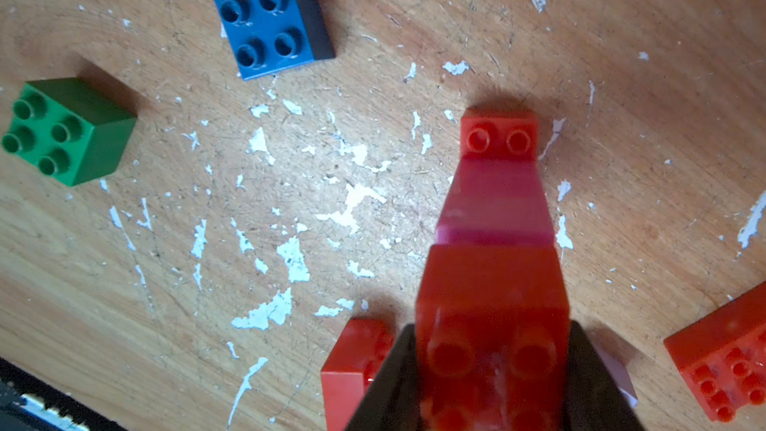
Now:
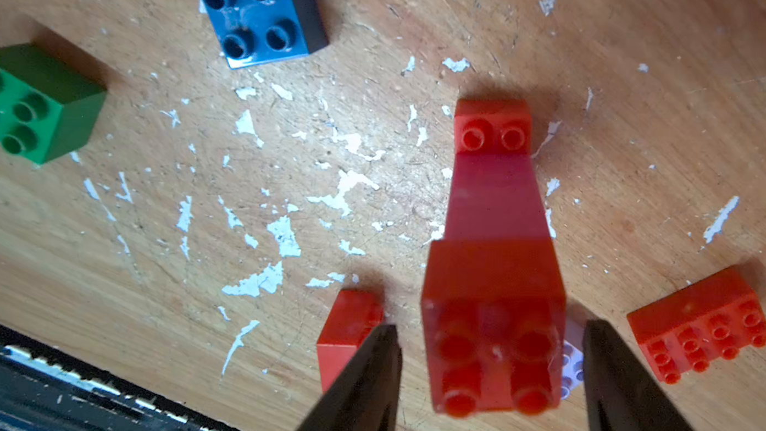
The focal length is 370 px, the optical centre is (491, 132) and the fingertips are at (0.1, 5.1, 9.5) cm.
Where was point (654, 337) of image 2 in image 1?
[696, 362]
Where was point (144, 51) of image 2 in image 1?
[171, 77]
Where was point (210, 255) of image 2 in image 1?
[221, 283]
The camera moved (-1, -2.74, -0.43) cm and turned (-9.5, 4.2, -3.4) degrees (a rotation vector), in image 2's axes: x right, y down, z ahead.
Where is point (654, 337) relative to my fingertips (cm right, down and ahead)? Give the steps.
Match in image 1: (696, 362)
Lens distortion: small
Corrected for the turn = (696, 362) rotated by (9.5, -4.2, 3.4) degrees = (636, 288)
Parallax in y = 288 − 337 = -49 px
Pixels from centre = 288 − 132 = 156 px
Depth = (focal length × move down − pixels from centre × move ahead) / parallax = (370 × (-2.74) − 156 × (-0.43)) / (-49) = (-1013.8 − (-67.08)) / (-49) = -946.72 / (-49) = 19.3 cm
Right of the camera ≈ 8.5 cm
Down from the camera ≈ 10.0 cm
Offset = (right, down, depth) − fingertips = (8.5, 10.0, 19.3) − (0.1, 5.1, 9.5) = (8.4, 4.9, 9.8) cm
Between the fingers? no
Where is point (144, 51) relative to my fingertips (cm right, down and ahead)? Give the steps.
Match in image 1: (171, 77)
Lens distortion: small
Corrected for the turn = (171, 77) rotated by (9.5, -4.2, 3.4) degrees = (110, -17)
Parallax in y = -17 − 51 = -68 px
Pixels from centre = -17 − 132 = -149 px
Depth = (focal length × move down − pixels from centre × move ahead) / parallax = (370 × (-2.74) − (-149) × (-0.43)) / (-68) = (-1013.8 − 64.07) / (-68) = -1077.87 / (-68) = 15.9 cm
Right of the camera ≈ -15.0 cm
Down from the camera ≈ -3.2 cm
Offset = (right, down, depth) − fingertips = (-15.0, -3.2, 15.9) − (0.1, 5.1, 9.5) = (-15.1, -8.3, 6.4) cm
Between the fingers? no
